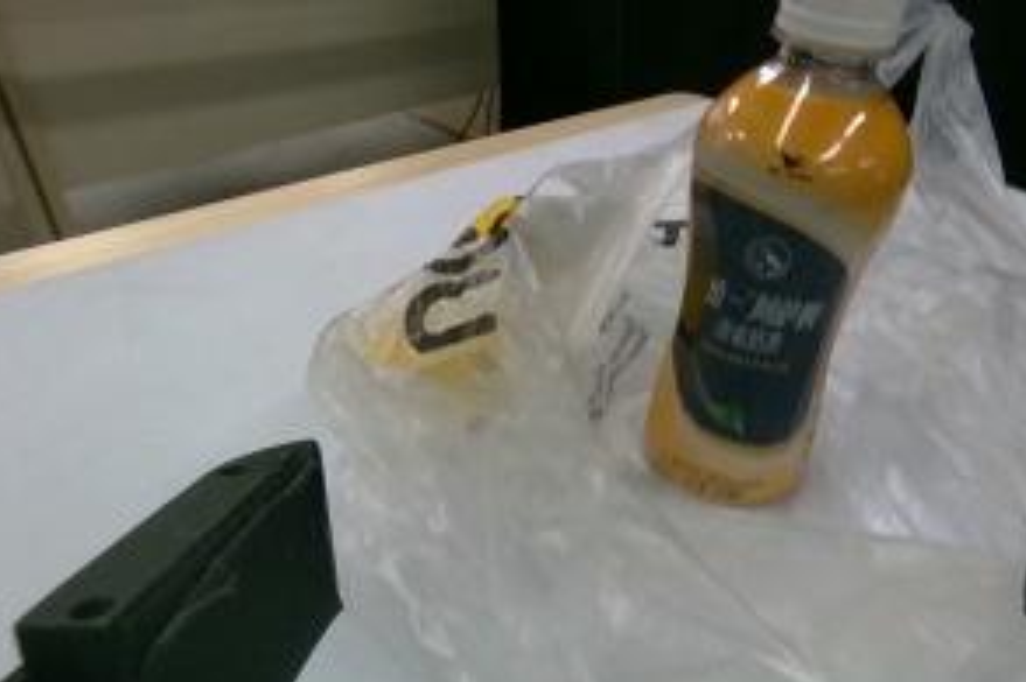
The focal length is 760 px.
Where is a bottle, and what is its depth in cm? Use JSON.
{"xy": [772, 278], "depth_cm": 21.1}
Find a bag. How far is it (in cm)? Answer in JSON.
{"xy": [702, 645], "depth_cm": 22.9}
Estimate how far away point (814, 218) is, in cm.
19.8
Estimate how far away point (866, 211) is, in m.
0.199
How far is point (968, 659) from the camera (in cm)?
23.5
